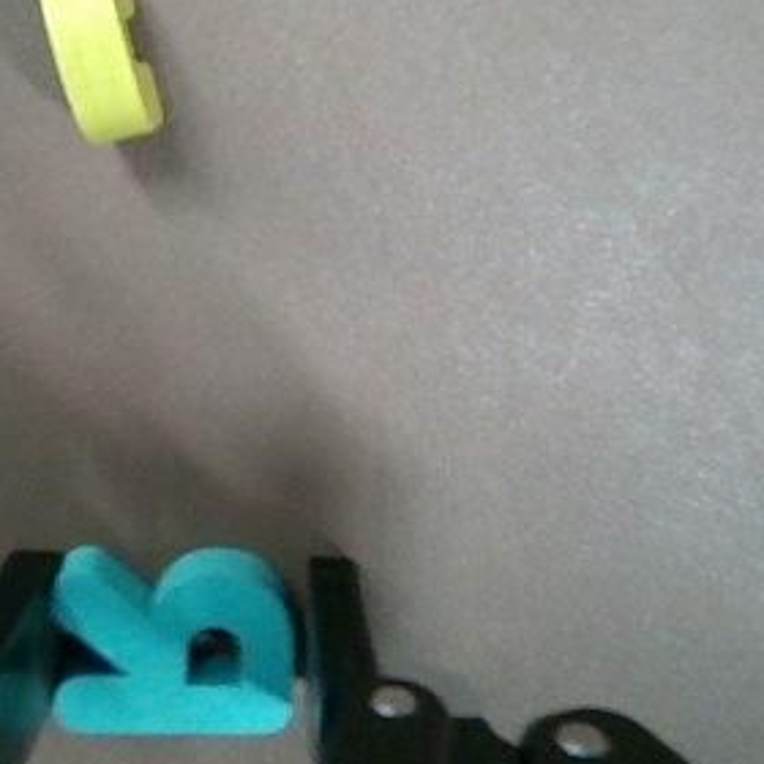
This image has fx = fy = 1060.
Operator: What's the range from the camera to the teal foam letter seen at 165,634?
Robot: 142 millimetres
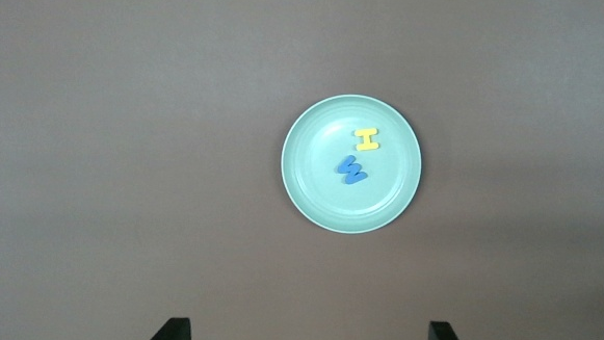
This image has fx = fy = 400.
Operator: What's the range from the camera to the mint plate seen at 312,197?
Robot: 604 millimetres
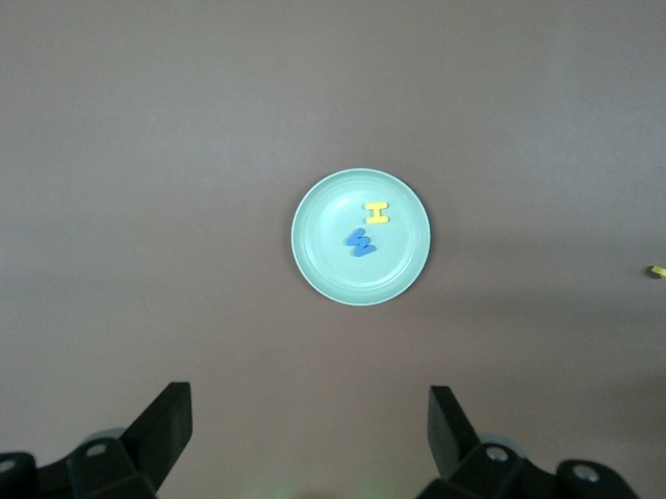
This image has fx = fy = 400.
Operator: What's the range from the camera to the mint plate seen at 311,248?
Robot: 604 millimetres
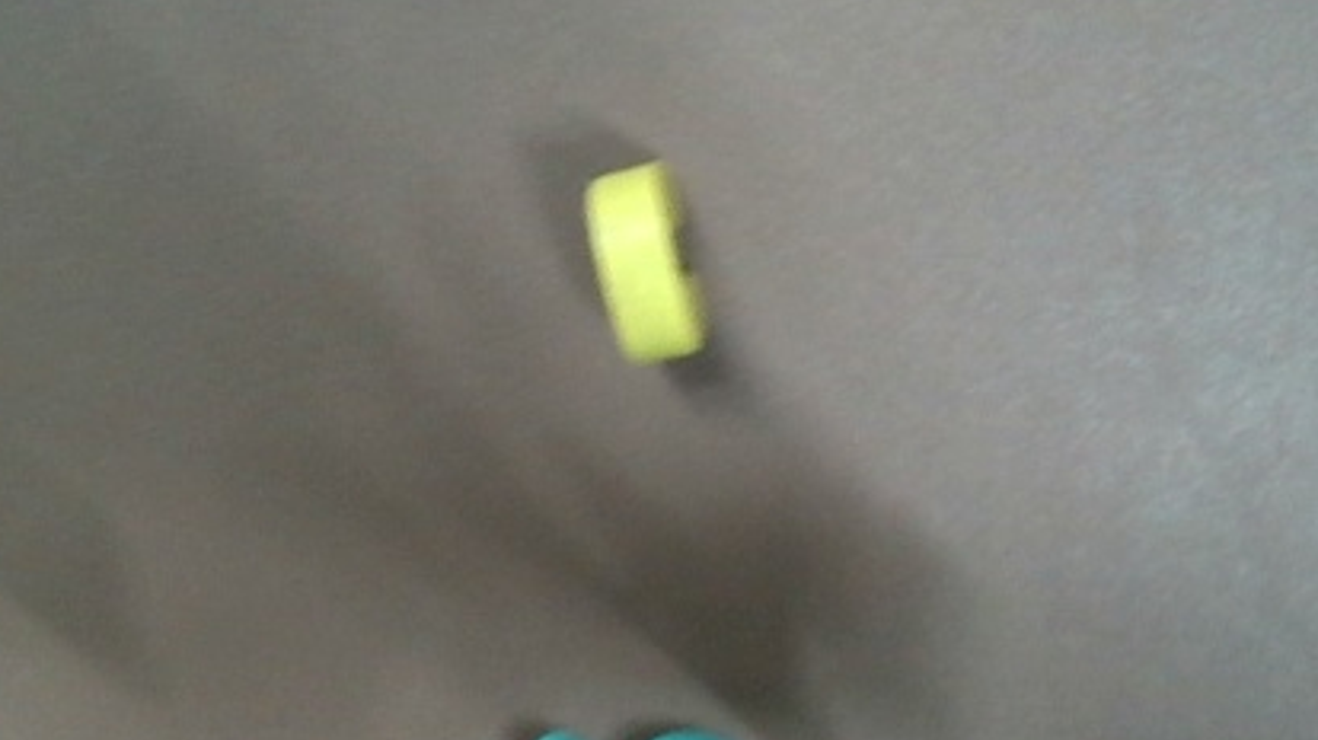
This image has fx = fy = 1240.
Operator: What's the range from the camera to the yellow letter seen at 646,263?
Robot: 142 millimetres
